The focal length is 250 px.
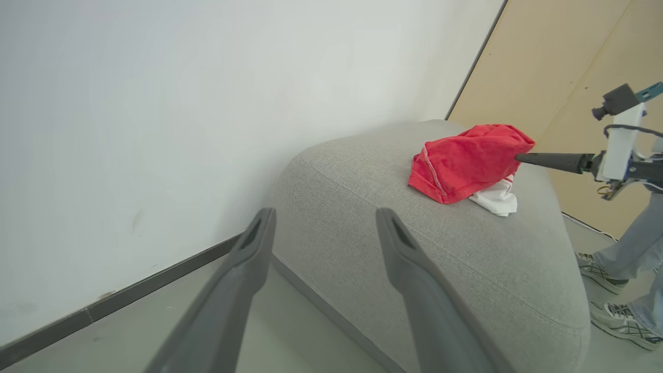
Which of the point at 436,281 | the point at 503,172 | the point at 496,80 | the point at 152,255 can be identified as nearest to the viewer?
the point at 436,281

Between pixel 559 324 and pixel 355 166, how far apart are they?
1.128 feet

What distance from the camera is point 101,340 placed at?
0.40 m

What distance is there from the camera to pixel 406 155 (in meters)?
0.52

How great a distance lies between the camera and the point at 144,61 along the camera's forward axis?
0.30 meters

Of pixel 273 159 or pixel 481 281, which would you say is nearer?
pixel 481 281

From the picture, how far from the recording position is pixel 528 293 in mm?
311

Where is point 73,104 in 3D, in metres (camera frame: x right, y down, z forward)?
(-0.282, -0.084, 0.266)

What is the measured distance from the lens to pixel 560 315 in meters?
0.30

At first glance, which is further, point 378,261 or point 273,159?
point 273,159

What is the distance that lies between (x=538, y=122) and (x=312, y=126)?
137.5 cm

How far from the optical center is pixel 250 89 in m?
0.44

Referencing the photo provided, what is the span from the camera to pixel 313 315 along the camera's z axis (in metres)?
0.56

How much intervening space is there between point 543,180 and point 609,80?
100.8 cm

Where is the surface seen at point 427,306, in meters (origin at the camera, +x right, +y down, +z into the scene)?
(0.026, 0.034, 0.068)

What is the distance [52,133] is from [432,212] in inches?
19.11

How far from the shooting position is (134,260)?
43.8 cm

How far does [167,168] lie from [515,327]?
533 millimetres

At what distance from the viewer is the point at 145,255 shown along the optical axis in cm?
45.1

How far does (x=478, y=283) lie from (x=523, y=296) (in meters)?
0.05

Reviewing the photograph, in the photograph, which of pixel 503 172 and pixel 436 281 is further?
pixel 503 172

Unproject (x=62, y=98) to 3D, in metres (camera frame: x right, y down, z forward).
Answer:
(-0.285, -0.088, 0.256)

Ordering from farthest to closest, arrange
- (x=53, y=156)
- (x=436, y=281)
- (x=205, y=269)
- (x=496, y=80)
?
1. (x=496, y=80)
2. (x=205, y=269)
3. (x=53, y=156)
4. (x=436, y=281)
